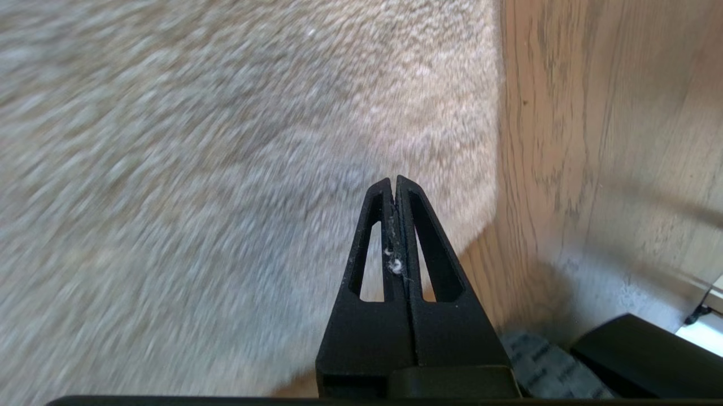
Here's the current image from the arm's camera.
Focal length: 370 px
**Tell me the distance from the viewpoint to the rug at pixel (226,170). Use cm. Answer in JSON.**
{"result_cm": 14.1}

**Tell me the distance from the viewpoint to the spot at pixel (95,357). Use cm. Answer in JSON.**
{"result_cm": 14.5}

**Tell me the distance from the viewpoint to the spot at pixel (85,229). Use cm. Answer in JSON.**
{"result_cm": 12.4}

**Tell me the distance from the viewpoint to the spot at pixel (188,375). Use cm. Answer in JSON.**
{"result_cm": 17.3}

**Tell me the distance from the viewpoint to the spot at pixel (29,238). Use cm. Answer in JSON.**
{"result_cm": 11.6}

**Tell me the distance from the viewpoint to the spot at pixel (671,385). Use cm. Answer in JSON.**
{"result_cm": 34.1}

